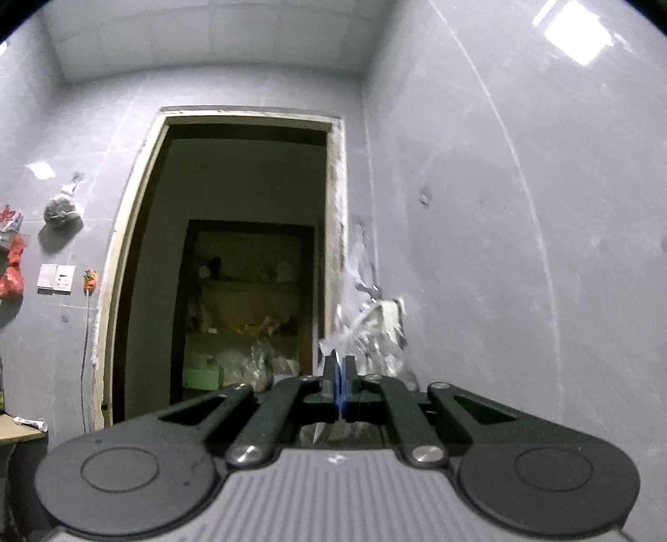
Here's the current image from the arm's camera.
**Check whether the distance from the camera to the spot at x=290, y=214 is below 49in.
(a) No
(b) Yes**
a

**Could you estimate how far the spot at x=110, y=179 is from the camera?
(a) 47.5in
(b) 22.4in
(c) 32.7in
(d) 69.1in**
c

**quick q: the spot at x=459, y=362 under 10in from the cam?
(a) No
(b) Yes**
a

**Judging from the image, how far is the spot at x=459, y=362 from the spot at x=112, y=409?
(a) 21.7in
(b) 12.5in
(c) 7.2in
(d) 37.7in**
d

